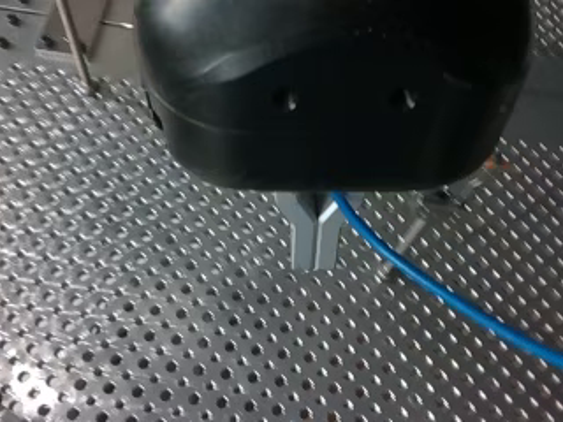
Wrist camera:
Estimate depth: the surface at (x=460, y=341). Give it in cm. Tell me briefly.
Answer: Around 41.9 cm.
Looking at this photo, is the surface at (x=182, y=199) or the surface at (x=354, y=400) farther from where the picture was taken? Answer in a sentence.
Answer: The surface at (x=182, y=199) sits farther back.
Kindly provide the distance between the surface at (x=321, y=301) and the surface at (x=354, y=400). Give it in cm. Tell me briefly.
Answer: Roughly 7.7 cm in a straight line.
